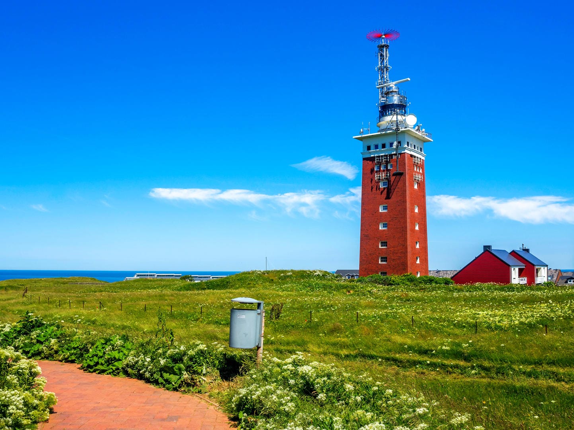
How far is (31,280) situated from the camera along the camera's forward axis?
71.5m

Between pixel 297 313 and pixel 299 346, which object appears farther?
pixel 297 313

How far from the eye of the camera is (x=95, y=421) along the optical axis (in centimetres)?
1009

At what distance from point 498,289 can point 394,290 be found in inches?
371

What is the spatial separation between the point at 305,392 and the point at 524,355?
35.0 feet

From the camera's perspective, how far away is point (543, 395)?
44.6 ft

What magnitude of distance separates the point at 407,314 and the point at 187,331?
12.0 meters

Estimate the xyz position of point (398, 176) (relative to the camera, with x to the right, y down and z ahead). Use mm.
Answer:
(13122, -4494, 56068)

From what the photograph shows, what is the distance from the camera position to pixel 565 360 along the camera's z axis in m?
16.9

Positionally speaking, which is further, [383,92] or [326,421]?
[383,92]

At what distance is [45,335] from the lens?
55.7 ft

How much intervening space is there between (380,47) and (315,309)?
4503cm

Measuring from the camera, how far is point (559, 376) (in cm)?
1559

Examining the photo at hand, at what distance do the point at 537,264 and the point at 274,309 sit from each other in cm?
5368

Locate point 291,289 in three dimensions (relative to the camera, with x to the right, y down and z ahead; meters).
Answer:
(0.43, 7.19, 46.25)

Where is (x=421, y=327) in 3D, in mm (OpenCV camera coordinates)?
(6507, 5418, 22925)

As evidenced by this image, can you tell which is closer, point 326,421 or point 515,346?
point 326,421

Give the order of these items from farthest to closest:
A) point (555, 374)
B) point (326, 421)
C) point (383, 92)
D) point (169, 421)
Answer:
1. point (383, 92)
2. point (555, 374)
3. point (169, 421)
4. point (326, 421)

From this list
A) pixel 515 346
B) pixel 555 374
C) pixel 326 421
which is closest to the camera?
pixel 326 421

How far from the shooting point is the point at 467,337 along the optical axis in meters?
20.5

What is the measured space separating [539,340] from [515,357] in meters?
2.63

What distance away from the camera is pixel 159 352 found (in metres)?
14.1

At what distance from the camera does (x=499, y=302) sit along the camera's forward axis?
32.1 m
